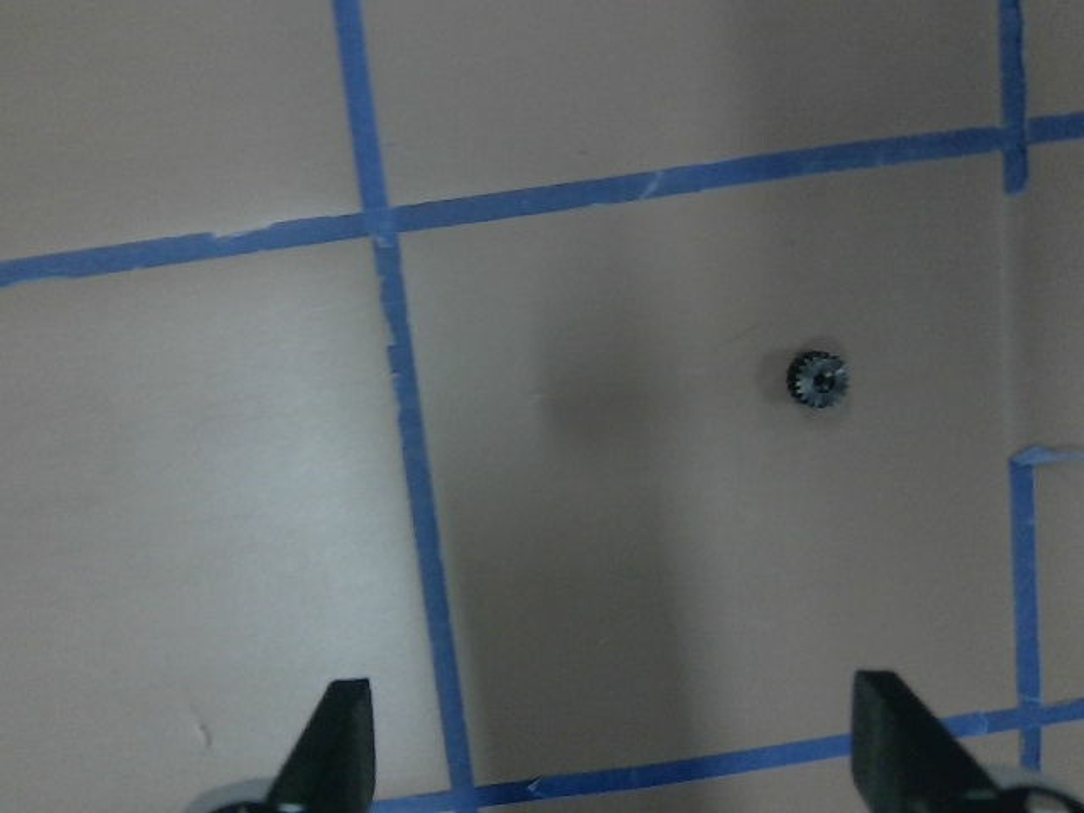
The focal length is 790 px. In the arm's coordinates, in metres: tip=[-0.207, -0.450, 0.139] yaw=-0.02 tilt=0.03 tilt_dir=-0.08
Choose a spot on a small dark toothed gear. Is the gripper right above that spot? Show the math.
Small dark toothed gear: at (818, 376)
Going straight down, the gripper lands at: (569, 507)
Error right in the picture: about 0.097 m
Error up in the picture: about 0.051 m
Picture right, in the arm's axes = (cos(yaw), sin(yaw)) = (cos(-0.02), sin(-0.02)) = (1.000, -0.020)
Picture up, in the arm's axes = (-sin(yaw), cos(yaw)) = (0.020, 1.000)
Move = error right * picture right + error up * picture up = 0.097 * (1.000, -0.020) + 0.051 * (0.020, 1.000) = (0.098, 0.049) m
Goal = tip + move = (-0.207, -0.450) + (0.098, 0.049) = (-0.109, -0.401) m
Distance to move = sqrt(0.098^2 + 0.049^2) = 0.110 m
Lined up (within 0.02 m)? 0.110 >= 0.02, so no
